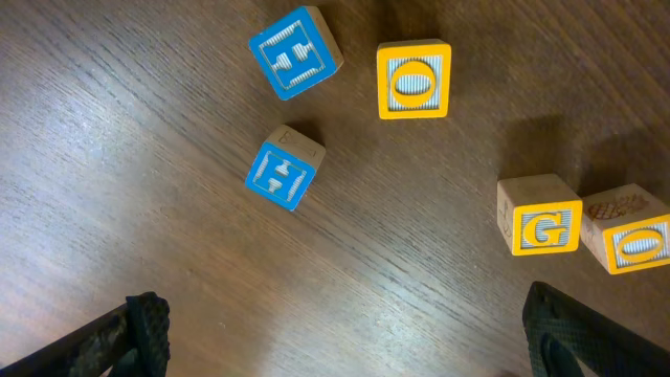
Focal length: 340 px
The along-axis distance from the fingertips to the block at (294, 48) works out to 85 millimetres.
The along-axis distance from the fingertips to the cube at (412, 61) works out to 79 millimetres.
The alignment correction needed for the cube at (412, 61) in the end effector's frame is 32 millimetres right and 58 millimetres up.
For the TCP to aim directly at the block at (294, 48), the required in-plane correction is 17 millimetres left and 62 millimetres up.
